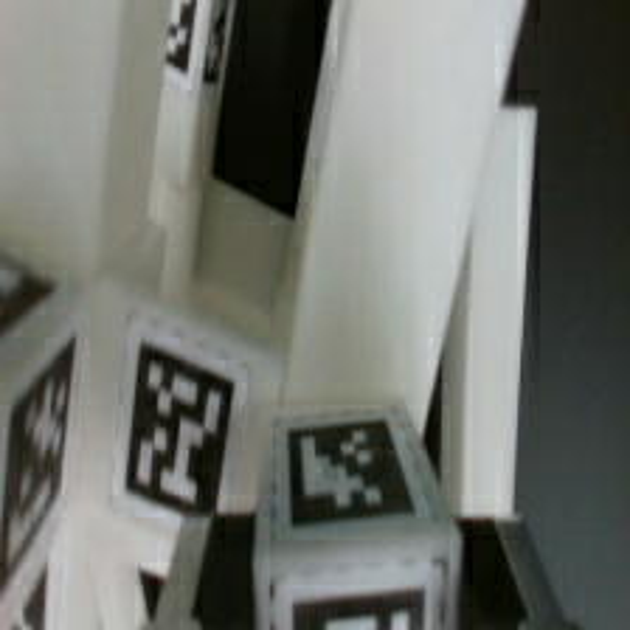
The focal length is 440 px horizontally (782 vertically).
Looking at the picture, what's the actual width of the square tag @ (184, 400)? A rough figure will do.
25 millimeters
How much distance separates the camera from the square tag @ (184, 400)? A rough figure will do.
94 millimeters
